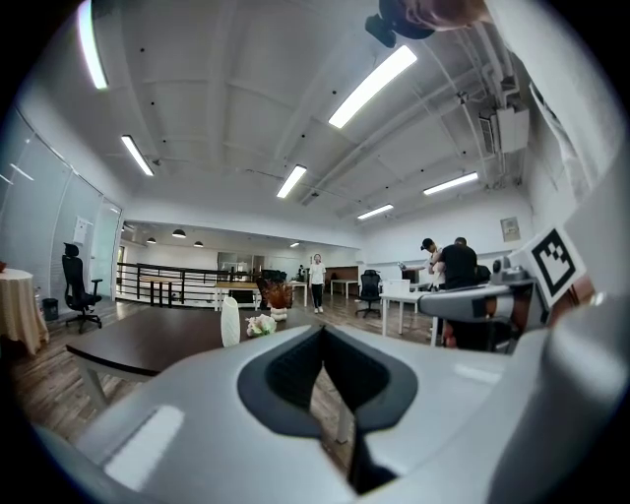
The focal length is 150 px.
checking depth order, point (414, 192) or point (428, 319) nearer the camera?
point (428, 319)
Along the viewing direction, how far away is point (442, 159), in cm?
233
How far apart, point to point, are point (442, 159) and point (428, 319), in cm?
350
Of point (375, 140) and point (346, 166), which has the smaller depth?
point (375, 140)
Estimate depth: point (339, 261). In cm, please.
637
